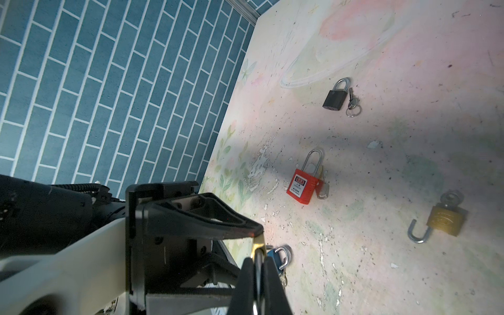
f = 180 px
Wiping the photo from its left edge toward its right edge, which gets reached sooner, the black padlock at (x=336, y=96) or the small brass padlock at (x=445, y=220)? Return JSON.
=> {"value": "the black padlock"}
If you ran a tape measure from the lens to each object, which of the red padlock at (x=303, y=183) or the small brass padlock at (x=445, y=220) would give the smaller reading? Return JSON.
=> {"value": "the small brass padlock"}
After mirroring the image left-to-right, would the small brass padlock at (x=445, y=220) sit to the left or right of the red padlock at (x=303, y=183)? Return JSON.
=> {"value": "left"}
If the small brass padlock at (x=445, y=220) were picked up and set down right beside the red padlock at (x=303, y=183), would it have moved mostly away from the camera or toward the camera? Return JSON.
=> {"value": "away from the camera"}
